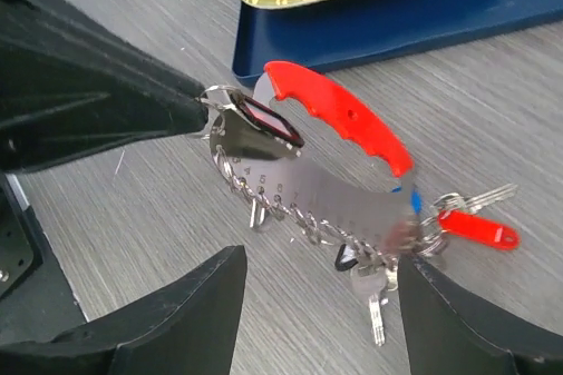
Question: does the gripper need to shift left to line up with the red tag at x=476, y=229
True or false?
Answer: False.

Question: Should the TCP slide left or right to align with the bare silver key at x=374, y=299? Answer in a sentence.
Answer: That's right.

Question: Still short of the bare silver key at x=374, y=299 after the jaws advance 100 millimetres straight ahead? True or false?
Answer: False.

Question: How far ahead, along the approach direction, is the red tag at x=476, y=229 from the gripper fingers (millimetres)? A rough figure will do. Tell me briefly.
Answer: About 76 millimetres along the axis.

